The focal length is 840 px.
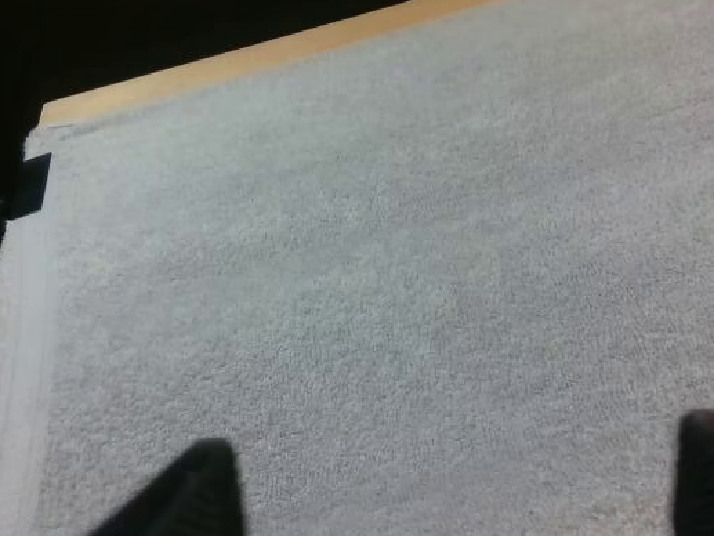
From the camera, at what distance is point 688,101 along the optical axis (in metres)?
0.467

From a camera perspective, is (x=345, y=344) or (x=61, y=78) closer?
(x=345, y=344)

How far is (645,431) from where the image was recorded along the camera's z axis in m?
0.316

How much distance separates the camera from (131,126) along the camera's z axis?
1.989 feet

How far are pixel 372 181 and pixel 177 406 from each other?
173 mm

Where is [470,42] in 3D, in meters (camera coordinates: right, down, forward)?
(0.077, -0.154, 0.576)

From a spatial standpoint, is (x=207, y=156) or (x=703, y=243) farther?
(x=207, y=156)

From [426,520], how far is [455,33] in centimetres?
38.0

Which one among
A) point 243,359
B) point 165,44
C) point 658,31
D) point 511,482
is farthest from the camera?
point 165,44

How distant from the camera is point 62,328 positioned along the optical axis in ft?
1.511

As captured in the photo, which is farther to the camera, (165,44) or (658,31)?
(165,44)

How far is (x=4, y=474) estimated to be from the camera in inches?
15.35

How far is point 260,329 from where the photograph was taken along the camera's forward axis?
421mm

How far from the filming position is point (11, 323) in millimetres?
475

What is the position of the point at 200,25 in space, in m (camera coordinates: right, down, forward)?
(-0.134, -0.210, 0.748)

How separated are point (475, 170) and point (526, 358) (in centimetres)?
14.4

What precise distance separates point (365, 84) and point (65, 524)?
337mm

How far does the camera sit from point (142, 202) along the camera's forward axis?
20.98 inches

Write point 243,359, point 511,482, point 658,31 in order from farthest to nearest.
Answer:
point 658,31, point 243,359, point 511,482

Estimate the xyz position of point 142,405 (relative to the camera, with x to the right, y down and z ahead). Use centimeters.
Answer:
(-10.0, 6.4, 40.1)

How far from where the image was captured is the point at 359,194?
1.573 ft

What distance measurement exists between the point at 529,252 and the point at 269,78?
0.917 ft

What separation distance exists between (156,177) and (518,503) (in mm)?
336
